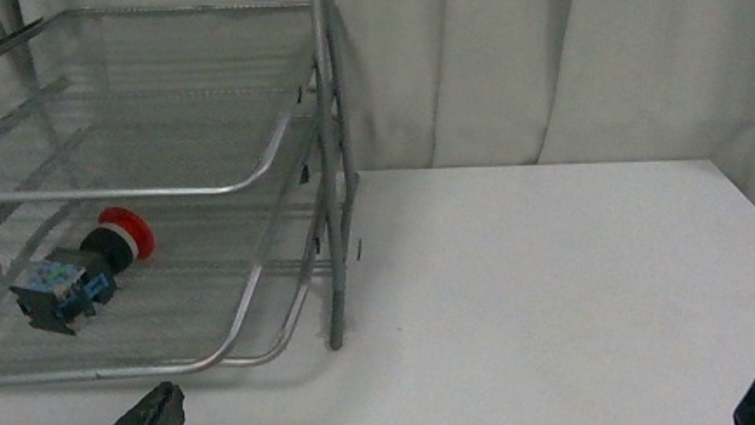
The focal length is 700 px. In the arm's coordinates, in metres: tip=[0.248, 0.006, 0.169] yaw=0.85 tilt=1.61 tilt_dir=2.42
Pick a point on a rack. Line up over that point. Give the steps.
Rack: pixel (324, 63)
Going straight down, the gripper lands: below the picture
Error right in the picture ≈ -0.052 m
Error up in the picture ≈ 0.385 m
Picture right, in the arm's axes = (cos(yaw), sin(yaw)) = (cos(0.85), sin(0.85)) = (0.660, 0.751)
Picture up, in the arm's axes = (-sin(yaw), cos(yaw)) = (-0.751, 0.660)
Move = error right × picture right + error up × picture up = -0.052 × (0.660, 0.751) + 0.385 × (-0.751, 0.660) = (-0.323, 0.215) m
Target = tip + move = (0.248, 0.006) + (-0.323, 0.215) = (-0.075, 0.221) m
Distance to move = √((-0.323)² + 0.215²) = 0.388 m
Lined up before moving (within 0.02 m)? 0.388 ≥ 0.02, so no
